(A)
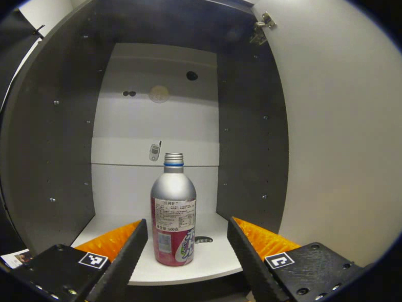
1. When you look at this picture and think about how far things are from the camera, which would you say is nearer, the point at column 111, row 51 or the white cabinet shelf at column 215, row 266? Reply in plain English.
It looks like the white cabinet shelf at column 215, row 266 is nearer.
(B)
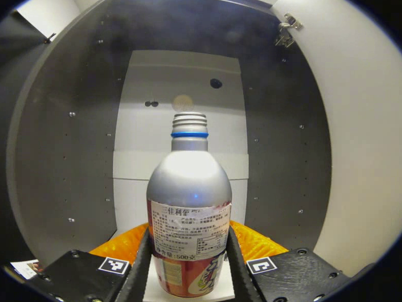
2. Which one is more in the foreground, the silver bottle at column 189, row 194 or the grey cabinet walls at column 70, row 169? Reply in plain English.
The silver bottle is closest.
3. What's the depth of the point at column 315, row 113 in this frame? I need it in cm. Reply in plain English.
It's about 18.9 centimeters away.
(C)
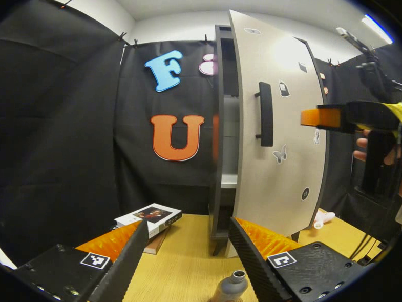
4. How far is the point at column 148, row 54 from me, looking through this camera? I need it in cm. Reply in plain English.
95.6 centimeters, roughly.
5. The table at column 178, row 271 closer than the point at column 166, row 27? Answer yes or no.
Yes.
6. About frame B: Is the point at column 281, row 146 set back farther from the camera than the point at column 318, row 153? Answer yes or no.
Yes.
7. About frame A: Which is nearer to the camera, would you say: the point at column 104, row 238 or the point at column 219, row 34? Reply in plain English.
The point at column 104, row 238, I think.
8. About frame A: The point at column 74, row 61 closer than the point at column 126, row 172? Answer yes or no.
Yes.
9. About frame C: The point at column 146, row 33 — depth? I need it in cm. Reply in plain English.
Roughly 98.1 centimeters.
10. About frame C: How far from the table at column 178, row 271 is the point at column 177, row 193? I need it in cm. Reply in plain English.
About 54.3 centimeters.
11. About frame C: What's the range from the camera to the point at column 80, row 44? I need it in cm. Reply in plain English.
Approximately 52.9 centimeters.
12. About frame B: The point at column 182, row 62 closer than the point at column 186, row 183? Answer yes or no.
No.
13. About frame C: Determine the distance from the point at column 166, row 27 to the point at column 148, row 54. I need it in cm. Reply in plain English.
That's roughly 38.3 centimeters.
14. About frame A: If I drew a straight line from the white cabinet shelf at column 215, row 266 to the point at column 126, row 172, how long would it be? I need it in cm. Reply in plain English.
They're about 30.3 centimeters apart.
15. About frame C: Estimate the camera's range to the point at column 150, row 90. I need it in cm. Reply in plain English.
The camera is 93.8 centimeters from the point at column 150, row 90.
